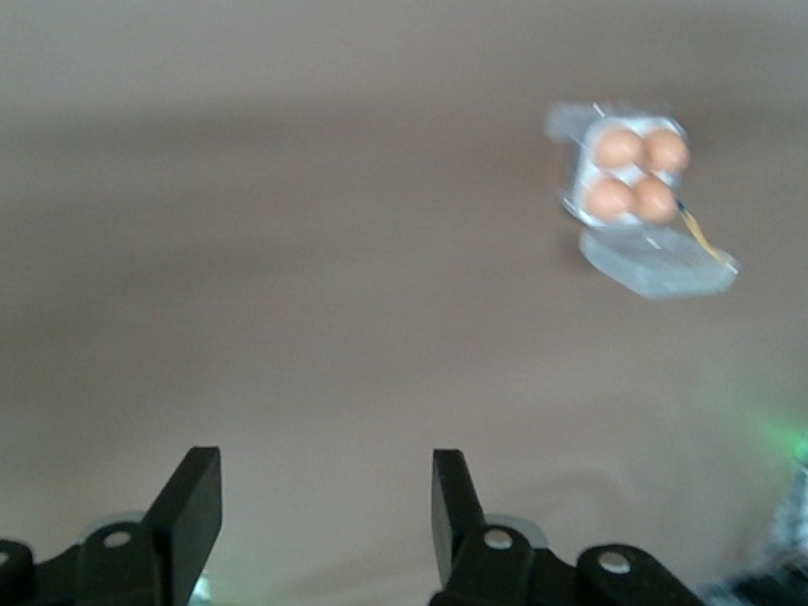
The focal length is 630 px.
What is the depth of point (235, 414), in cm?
59.6
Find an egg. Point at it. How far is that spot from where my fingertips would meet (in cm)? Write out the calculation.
Where the fingertips would meet: at (326, 479), depth ≈ 16.4 cm
Egg: at (610, 196), depth ≈ 56.5 cm
Forward = object depth - fingertip depth = 56.5 - 16.4 = 40.1 cm
Right of the fingertips ≈ 23.2 cm
Down from the fingertips ≈ -10.4 cm
Straight-line distance = √(forward² + right² + down²) = √(40.1² + 23.2² + (-10.4)²) = 47.5 cm
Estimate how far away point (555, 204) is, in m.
0.61
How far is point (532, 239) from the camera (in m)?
0.62
